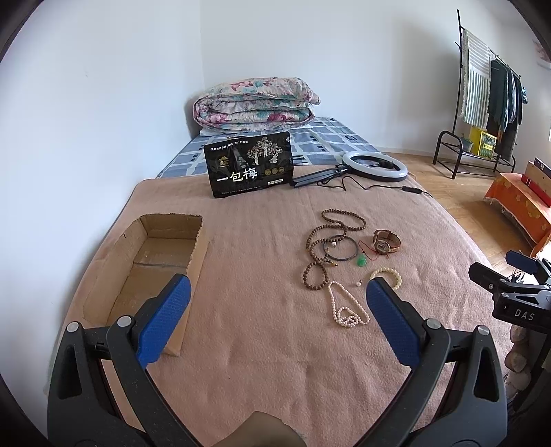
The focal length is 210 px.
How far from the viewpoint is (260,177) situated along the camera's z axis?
1.896ft

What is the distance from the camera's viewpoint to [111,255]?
30.5 cm

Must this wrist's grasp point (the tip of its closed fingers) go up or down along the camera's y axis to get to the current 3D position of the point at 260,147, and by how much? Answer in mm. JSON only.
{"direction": "up", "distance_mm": 219}

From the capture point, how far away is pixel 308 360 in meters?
0.234

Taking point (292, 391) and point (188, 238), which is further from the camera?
point (188, 238)

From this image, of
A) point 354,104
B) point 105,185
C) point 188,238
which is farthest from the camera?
point 354,104

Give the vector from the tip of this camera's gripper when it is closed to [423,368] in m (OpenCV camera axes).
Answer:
(0.048, 0.015, -0.088)

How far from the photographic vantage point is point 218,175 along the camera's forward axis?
537 millimetres

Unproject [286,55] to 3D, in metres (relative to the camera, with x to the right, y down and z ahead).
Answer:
(0.078, -1.253, 1.293)

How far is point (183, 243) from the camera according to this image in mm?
413

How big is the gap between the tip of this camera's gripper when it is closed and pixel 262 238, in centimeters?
30.4

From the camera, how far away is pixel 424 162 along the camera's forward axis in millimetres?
1669

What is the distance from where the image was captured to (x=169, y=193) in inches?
23.52

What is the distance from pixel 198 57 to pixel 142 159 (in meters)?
1.108

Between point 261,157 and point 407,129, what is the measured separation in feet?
6.153

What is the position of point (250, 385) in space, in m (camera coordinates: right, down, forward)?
(-0.032, 0.216, 0.206)

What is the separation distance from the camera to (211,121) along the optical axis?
3.622 feet

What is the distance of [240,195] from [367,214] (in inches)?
13.26

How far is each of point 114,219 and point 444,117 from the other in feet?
8.969

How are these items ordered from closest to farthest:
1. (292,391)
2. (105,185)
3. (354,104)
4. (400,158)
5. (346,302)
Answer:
(292,391) → (346,302) → (105,185) → (354,104) → (400,158)

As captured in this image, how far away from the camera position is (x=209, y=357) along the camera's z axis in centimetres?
23.7

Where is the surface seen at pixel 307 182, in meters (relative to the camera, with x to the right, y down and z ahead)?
(0.089, -0.098, 0.596)

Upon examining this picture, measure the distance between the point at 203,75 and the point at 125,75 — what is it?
107.6cm

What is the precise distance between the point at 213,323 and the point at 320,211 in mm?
344

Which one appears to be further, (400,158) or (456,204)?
(400,158)

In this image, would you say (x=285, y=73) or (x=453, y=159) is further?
(x=453, y=159)

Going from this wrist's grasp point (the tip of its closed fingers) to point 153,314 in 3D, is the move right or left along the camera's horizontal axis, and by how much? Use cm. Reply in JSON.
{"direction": "left", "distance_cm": 5.2}
